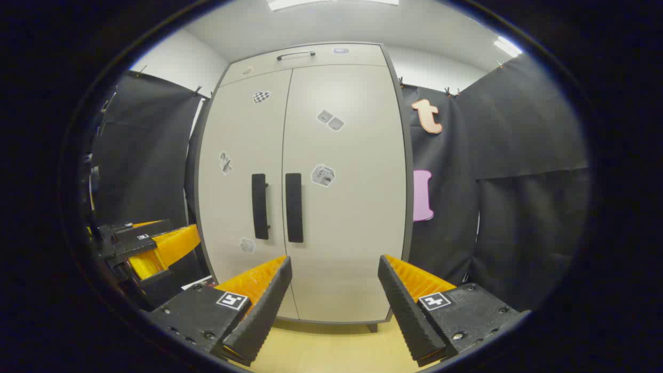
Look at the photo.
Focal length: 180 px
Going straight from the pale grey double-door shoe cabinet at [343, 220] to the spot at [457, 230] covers 0.855 m.
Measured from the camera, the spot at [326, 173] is 0.340 m away.
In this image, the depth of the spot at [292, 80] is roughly 0.347 m.
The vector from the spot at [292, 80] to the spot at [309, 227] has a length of 0.407 m.
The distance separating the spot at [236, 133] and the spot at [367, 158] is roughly 0.315 m.
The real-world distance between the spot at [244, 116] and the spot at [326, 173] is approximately 0.269 m.
